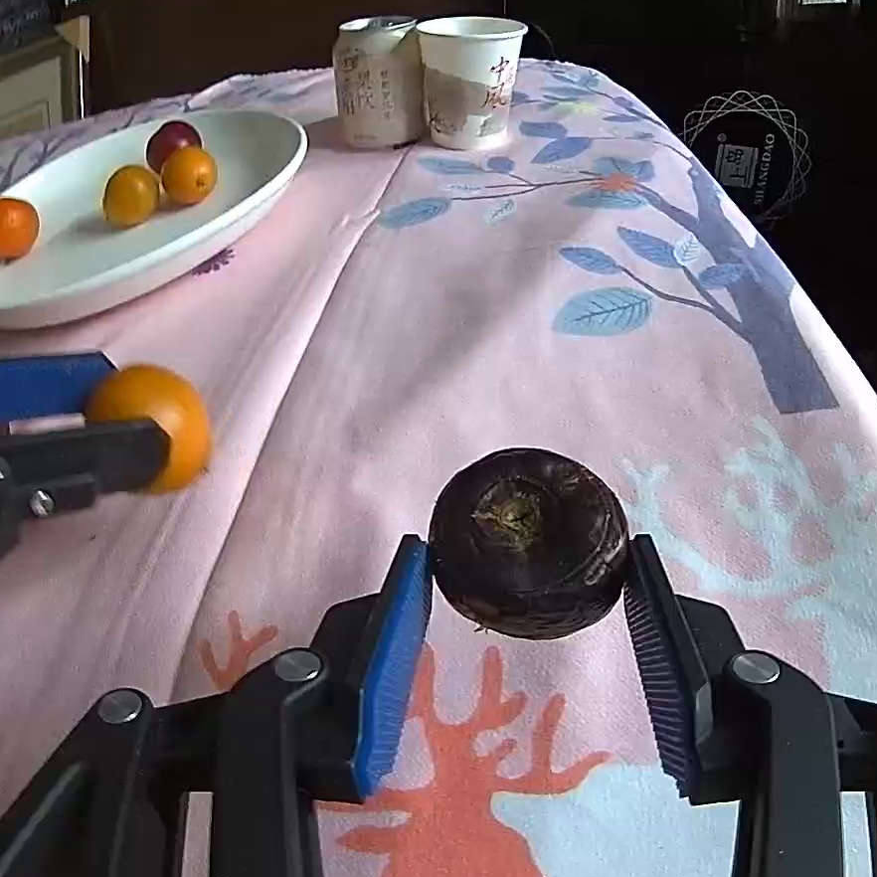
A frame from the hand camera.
In a copy of this image mirrored left-to-right, is the orange fruit at (157, 395) to the left or right of the paper cup at (472, 54)?
right
So that the arms' paths don't cross, which object should the left-hand arm in the image handle, the paper cup at (472, 54) or the orange fruit at (157, 395)?
the orange fruit
A gripper starting at the camera moves straight at a fixed speed. Which of the orange fruit at (157, 395) or the paper cup at (472, 54) takes more time to reach?
the paper cup
Which side of the drink can at (378, 89) needs a block so the dark brown round fruit at (527, 529) can't slide sideways into it, right or left, from the camera's view?
right
If you ran a tape measure from the lens to each object, which of the orange fruit at (157, 395) or the drink can at (378, 89) would give the larger reading?
the drink can
